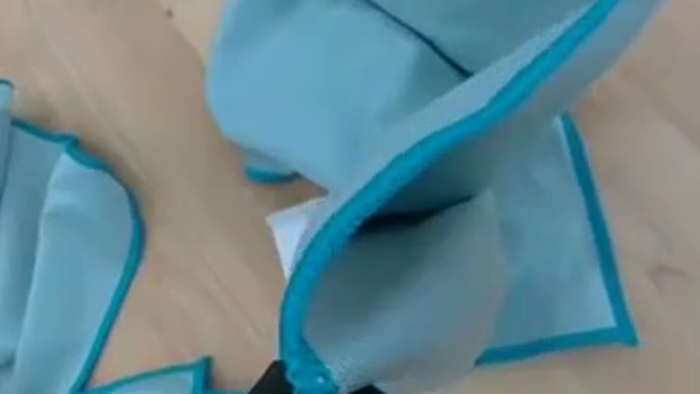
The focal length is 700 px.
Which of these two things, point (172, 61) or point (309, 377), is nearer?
point (309, 377)

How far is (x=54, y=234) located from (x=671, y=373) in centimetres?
30.7

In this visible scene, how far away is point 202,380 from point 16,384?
0.117 meters

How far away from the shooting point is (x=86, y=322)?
0.374 meters

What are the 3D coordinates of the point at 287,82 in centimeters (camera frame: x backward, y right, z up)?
(-34.6, -3.2, 5.6)

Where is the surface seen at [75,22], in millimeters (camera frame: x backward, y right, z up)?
(-426, -173, 111)

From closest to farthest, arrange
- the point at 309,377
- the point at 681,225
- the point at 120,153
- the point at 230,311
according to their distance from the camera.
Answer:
the point at 309,377 → the point at 681,225 → the point at 230,311 → the point at 120,153

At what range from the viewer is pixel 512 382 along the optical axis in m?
0.312

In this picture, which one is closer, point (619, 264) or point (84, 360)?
point (619, 264)

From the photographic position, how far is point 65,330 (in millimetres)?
371

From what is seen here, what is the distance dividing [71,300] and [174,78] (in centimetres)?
14.2

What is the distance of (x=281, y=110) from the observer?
0.342 metres

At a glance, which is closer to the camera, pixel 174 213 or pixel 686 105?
pixel 686 105

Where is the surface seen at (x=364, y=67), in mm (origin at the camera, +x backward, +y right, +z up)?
(-331, 5, 59)

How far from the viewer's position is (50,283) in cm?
37.5

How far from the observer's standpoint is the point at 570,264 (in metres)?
0.316

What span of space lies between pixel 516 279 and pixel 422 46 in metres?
0.112

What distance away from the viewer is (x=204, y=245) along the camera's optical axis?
36.9 centimetres

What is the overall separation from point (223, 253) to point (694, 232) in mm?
215

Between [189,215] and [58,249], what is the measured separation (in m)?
0.079

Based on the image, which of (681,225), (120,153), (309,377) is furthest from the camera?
(120,153)

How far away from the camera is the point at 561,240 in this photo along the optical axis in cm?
31.9

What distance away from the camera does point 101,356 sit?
1.223ft
